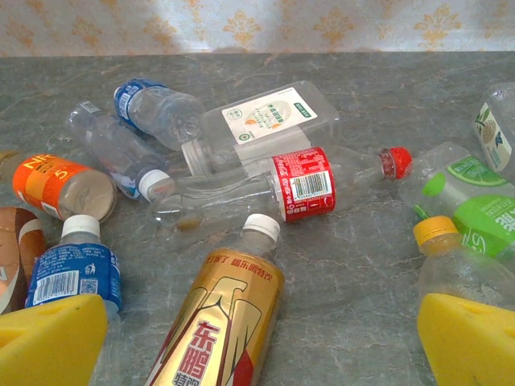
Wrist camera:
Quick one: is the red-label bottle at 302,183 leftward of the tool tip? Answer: no
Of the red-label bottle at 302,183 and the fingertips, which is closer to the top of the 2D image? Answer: the red-label bottle at 302,183
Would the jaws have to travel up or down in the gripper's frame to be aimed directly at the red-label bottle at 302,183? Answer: down
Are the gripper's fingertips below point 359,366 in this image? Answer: no
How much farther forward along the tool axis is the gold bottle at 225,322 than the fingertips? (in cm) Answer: 7 centimeters
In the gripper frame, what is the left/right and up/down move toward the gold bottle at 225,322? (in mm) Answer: 22 millimeters left, 86 millimeters down
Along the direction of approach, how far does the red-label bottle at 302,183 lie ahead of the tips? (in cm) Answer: 17 centimeters
